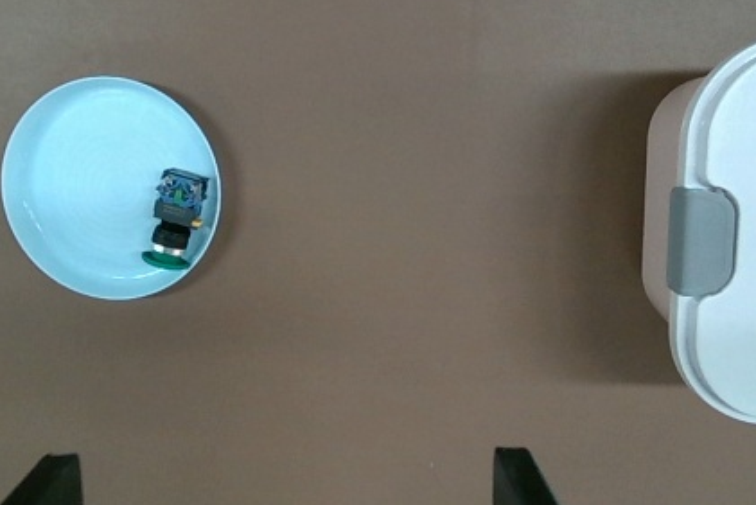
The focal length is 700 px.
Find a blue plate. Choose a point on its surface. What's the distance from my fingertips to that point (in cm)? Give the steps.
Where the fingertips would meet: at (292, 463), depth ≈ 16.4 cm
Blue plate: at (88, 151), depth ≈ 58.4 cm
Ahead = object depth − fingertip depth = 58.4 − 16.4 = 42.0 cm
Right of the fingertips ≈ -19.8 cm
Down from the fingertips ≈ -10.3 cm
Straight-line distance = √(ahead² + right² + down²) = √(42.0² + (-19.8)² + (-10.3)²) = 47.6 cm
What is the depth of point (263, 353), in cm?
60.2
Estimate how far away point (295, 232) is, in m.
0.58
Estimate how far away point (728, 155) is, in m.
0.40
